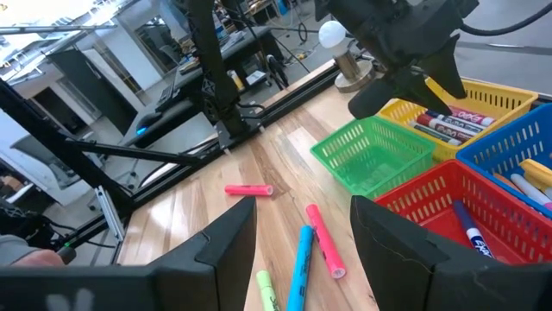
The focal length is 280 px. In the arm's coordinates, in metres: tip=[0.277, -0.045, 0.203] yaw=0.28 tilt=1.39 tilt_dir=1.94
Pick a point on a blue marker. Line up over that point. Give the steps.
Blue marker: pixel (297, 290)
Going straight down, the gripper lands: below the image
Offset right in the image ≈ -0.085 m
Offset up in the image ≈ 0.105 m
Image right, in the arm's axes = (cos(yaw), sin(yaw)) = (cos(0.28), sin(0.28)) = (0.961, 0.276)
Image up, in the arm's axes = (-sin(yaw), cos(yaw)) = (-0.276, 0.961)
Move = offset right × image right + offset up × image up = -0.085 × (0.961, 0.276) + 0.105 × (-0.276, 0.961) = (-0.111, 0.077) m
New position = tip + move = (0.277, -0.045) + (-0.111, 0.077) = (0.166, 0.032) m
Distance to move = √((-0.111)² + 0.077²) = 0.135 m
Lined up before moving (within 0.02 m)? 0.135 ≥ 0.02, so no
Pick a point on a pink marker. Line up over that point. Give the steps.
Pink marker: pixel (334, 263)
Going straight down, the gripper lands: below the image
Offset right in the image ≈ -0.037 m
Offset up in the image ≈ 0.123 m
Image right, in the arm's axes = (cos(yaw), sin(yaw)) = (cos(0.28), sin(0.28)) = (0.961, 0.276)
Image up, in the arm's axes = (-sin(yaw), cos(yaw)) = (-0.276, 0.961)
Move = offset right × image right + offset up × image up = -0.037 × (0.961, 0.276) + 0.123 × (-0.276, 0.961) = (-0.070, 0.108) m
New position = tip + move = (0.277, -0.045) + (-0.070, 0.108) = (0.207, 0.063) m
Distance to move = √((-0.070)² + 0.108²) = 0.129 m
Lined up before moving (within 0.02 m)? 0.129 ≥ 0.02, so no
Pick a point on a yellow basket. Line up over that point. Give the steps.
Yellow basket: pixel (501, 102)
Going straight down, the gripper lands: below the image
Offset right in the image ≈ 0.221 m
Offset up in the image ≈ 0.251 m
Image right, in the arm's axes = (cos(yaw), sin(yaw)) = (cos(0.28), sin(0.28)) = (0.961, 0.276)
Image up, in the arm's axes = (-sin(yaw), cos(yaw)) = (-0.276, 0.961)
Move = offset right × image right + offset up × image up = 0.221 × (0.961, 0.276) + 0.251 × (-0.276, 0.961) = (0.143, 0.302) m
New position = tip + move = (0.277, -0.045) + (0.143, 0.302) = (0.420, 0.257) m
Distance to move = √(0.143² + 0.302²) = 0.334 m
Lined up before moving (within 0.02 m)? 0.334 ≥ 0.02, so no
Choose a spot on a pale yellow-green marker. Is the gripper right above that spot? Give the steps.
Pale yellow-green marker: pixel (263, 276)
Going straight down, the gripper lands: below the image
Offset right in the image ≈ -0.132 m
Offset up in the image ≈ 0.136 m
Image right, in the arm's axes = (cos(yaw), sin(yaw)) = (cos(0.28), sin(0.28)) = (0.961, 0.276)
Image up, in the arm's axes = (-sin(yaw), cos(yaw)) = (-0.276, 0.961)
Move = offset right × image right + offset up × image up = -0.132 × (0.961, 0.276) + 0.136 × (-0.276, 0.961) = (-0.164, 0.094) m
New position = tip + move = (0.277, -0.045) + (-0.164, 0.094) = (0.113, 0.049) m
Distance to move = √((-0.164)² + 0.094²) = 0.189 m
Lined up (within 0.02 m)? 0.189 ≥ 0.02, so no
